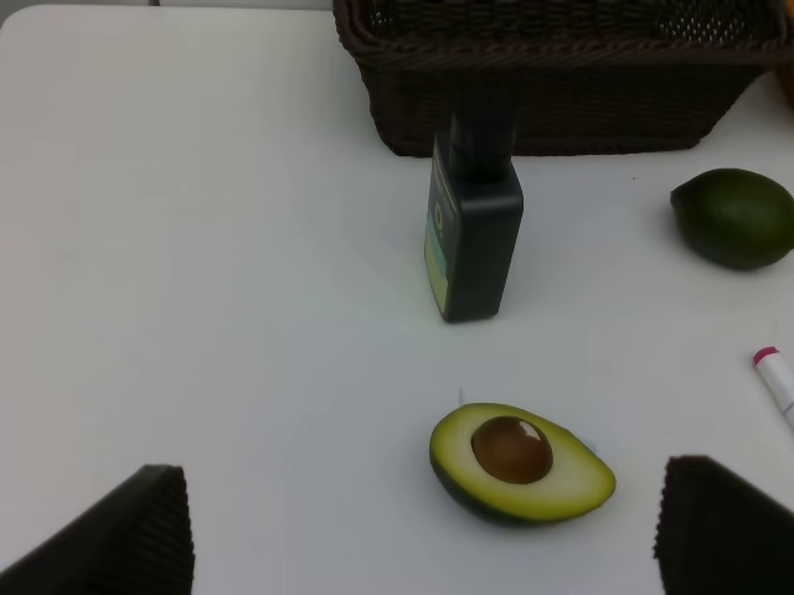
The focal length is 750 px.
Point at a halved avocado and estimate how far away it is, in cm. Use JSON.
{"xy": [521, 461], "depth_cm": 35.7}
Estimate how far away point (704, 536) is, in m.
0.106
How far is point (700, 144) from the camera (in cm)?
56.9
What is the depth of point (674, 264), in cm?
50.0
